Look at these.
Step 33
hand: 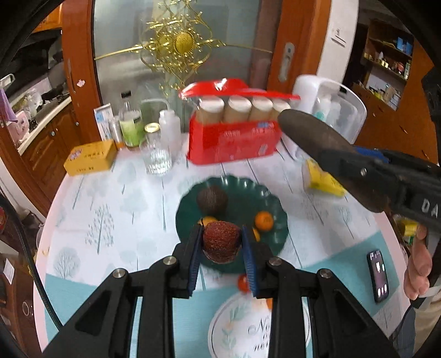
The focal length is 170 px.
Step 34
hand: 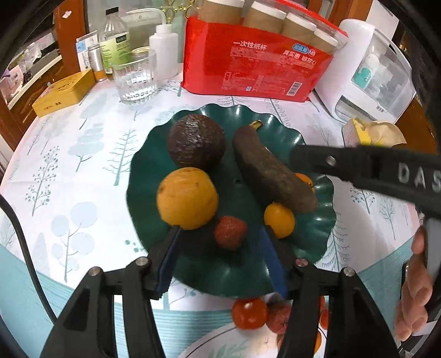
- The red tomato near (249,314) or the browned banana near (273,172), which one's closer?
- The red tomato
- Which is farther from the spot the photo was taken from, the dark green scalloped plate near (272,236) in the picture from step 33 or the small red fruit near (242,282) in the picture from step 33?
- The dark green scalloped plate
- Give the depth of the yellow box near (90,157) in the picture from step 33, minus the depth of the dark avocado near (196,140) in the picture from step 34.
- 0.249 m
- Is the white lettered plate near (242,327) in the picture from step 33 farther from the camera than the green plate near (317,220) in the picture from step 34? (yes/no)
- Yes
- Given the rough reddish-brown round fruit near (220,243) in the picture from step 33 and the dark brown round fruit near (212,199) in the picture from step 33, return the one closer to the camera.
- The rough reddish-brown round fruit
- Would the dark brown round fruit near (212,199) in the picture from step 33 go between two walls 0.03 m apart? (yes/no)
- No
